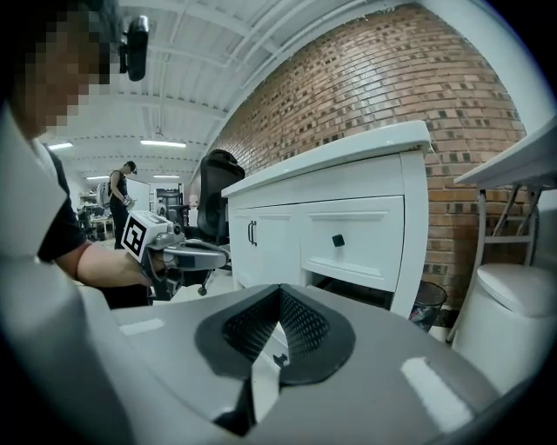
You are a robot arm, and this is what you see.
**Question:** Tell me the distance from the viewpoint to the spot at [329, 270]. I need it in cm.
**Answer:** 35.6 cm from the camera.

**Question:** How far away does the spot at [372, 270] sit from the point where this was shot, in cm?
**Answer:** It's 26.5 cm away.

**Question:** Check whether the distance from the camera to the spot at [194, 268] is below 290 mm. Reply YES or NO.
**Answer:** YES.

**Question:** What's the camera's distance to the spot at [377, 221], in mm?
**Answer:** Roughly 255 mm.

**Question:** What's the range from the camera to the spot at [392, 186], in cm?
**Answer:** About 22.3 cm.

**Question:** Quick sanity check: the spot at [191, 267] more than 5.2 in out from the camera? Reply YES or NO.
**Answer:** YES.

